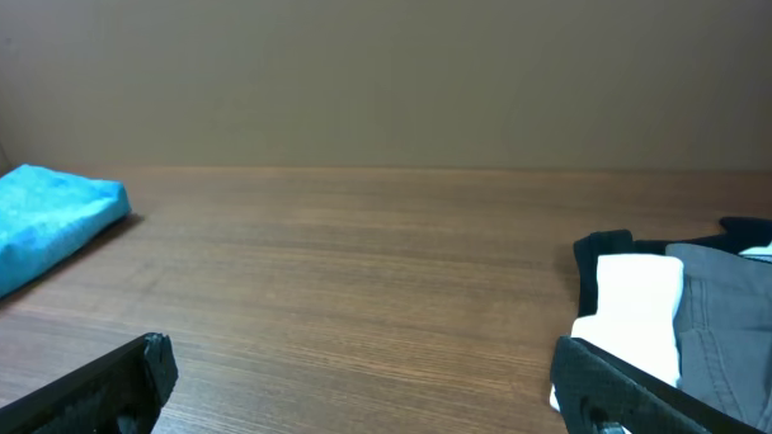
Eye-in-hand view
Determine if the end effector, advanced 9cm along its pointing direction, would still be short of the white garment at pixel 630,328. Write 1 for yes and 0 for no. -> 1
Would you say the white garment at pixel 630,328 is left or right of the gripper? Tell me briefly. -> Right for the white garment at pixel 630,328.
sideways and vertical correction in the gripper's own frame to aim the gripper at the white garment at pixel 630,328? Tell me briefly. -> Shift 18.5cm right and 12.5cm down.
